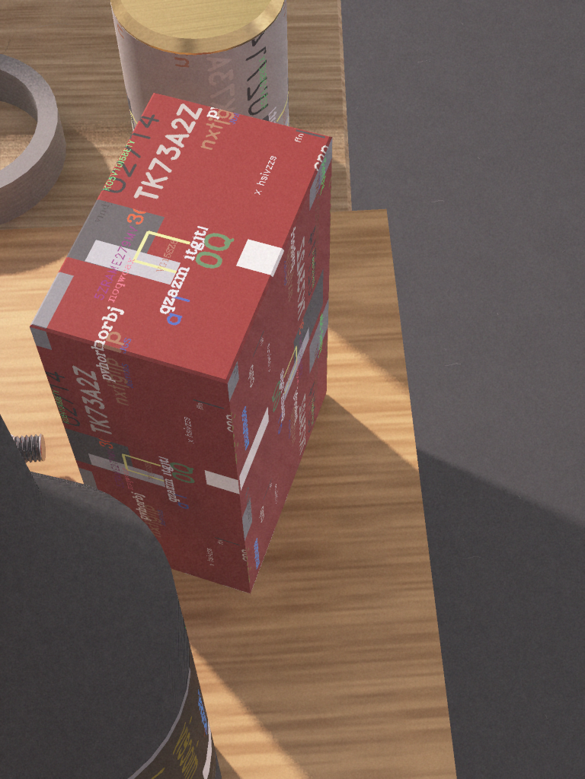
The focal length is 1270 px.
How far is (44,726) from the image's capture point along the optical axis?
280 mm

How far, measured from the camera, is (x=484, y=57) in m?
1.843

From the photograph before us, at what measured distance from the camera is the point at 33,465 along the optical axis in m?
0.537

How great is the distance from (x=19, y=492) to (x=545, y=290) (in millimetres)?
1450

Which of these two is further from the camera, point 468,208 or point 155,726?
point 468,208

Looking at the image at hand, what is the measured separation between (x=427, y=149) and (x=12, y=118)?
3.874 ft

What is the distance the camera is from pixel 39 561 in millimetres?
259

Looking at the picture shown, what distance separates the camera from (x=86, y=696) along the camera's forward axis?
281mm

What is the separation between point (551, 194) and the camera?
67.42 inches

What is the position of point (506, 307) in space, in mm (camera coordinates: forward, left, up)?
(1619, -274, 105)

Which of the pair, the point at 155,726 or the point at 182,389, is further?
the point at 182,389

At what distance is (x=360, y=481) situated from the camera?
0.531 m

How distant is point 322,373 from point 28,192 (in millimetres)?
177

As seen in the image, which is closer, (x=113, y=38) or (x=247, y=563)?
(x=247, y=563)

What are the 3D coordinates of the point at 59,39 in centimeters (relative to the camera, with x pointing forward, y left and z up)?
(66.6, 12.3, 18.5)

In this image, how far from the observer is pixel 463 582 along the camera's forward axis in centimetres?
143.0

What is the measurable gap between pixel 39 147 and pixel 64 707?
372 millimetres
